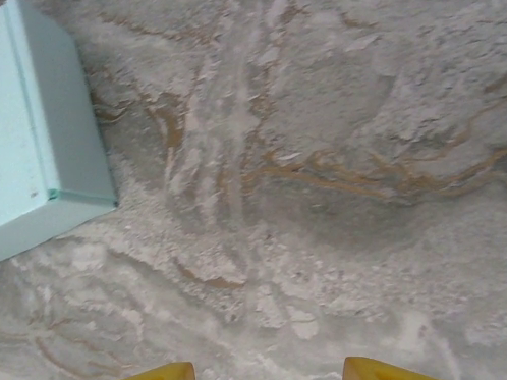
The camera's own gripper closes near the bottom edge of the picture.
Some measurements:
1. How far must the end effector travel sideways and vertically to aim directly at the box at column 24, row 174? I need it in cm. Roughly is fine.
Left: 11 cm and up: 2 cm.
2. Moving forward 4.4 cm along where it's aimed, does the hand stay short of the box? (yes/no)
Yes.
